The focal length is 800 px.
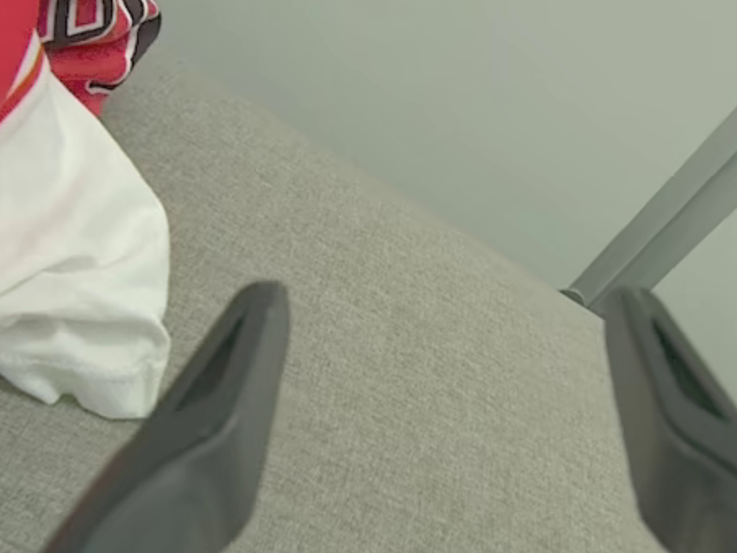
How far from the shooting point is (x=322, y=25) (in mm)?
696

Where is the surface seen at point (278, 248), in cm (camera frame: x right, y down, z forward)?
(-3.7, -1.2, 34.0)

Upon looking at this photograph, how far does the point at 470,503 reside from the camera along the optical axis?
0.946ft

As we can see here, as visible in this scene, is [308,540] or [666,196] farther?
[666,196]

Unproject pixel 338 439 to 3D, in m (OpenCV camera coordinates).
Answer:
(-0.010, 0.056, 0.277)

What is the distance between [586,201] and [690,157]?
10.2cm

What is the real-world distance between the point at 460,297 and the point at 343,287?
0.252ft

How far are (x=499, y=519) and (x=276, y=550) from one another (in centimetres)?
9.4

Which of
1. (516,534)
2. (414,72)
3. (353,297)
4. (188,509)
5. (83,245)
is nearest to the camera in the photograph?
(188,509)

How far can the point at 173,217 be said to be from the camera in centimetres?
31.7

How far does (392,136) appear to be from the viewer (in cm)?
74.2

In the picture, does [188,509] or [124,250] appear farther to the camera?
[124,250]

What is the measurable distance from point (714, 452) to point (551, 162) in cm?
68.3

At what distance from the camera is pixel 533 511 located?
30.4cm

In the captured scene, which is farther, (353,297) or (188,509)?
(353,297)

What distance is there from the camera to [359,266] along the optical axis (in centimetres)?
36.3

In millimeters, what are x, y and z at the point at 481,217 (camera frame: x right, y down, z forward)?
(113, -58, 772)

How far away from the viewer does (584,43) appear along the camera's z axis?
670mm

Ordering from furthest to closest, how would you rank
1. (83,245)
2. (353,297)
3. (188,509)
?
(353,297)
(83,245)
(188,509)

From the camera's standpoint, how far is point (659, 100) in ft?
2.25

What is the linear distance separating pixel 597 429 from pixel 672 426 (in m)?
0.31

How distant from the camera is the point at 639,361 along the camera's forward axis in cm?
8.9

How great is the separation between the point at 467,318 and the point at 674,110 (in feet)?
1.36
